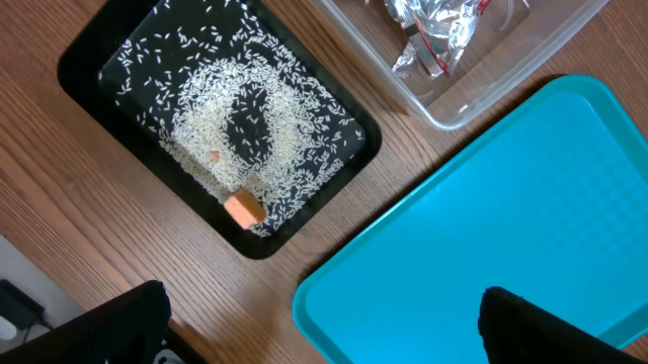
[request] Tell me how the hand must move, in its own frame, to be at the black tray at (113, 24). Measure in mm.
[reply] Left: 200 mm, then up: 71 mm, then forward: 270 mm.
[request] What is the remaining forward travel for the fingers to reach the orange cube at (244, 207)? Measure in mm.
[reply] Around 207 mm.
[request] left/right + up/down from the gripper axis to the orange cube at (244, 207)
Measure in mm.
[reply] Left: 79 mm, then down: 91 mm.
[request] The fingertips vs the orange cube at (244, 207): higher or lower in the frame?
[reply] Lower.
